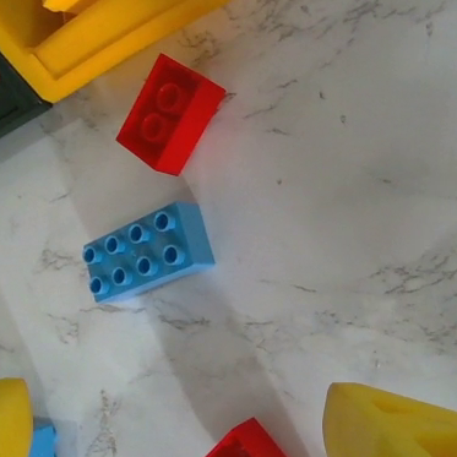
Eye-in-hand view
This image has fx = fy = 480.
**Right or left? Which way must the yellow bin located at <56, 55> be moved for it to appear horizontally centred in the photo?
[a] left [b] right**
b

**Pick right or left: where is the blue brick located at <163, 246> relative to the yellow bin located at <56, 55> in the photo?
[a] right [b] left**
a

**Is the perpendicular distance from the red lego located at <177, 104> to the gripper's pointing axis greater than 4.7 centimeters?
[a] No [b] Yes**
a

**Will the fingertips stop short of the blue brick located at <163, 246> if the gripper is pushed forward 6.5 centimeters?
[a] Yes [b] No**
a

